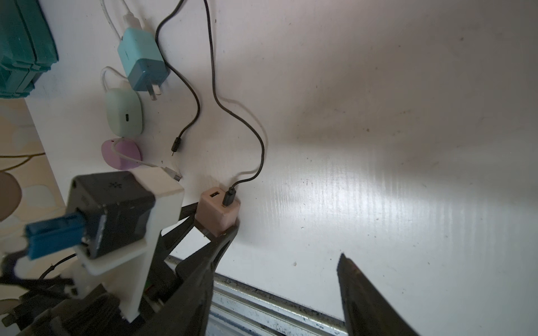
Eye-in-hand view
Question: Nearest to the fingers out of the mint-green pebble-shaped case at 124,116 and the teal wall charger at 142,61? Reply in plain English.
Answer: Relative to the fingertips, the closer of the mint-green pebble-shaped case at 124,116 and the teal wall charger at 142,61 is the teal wall charger.

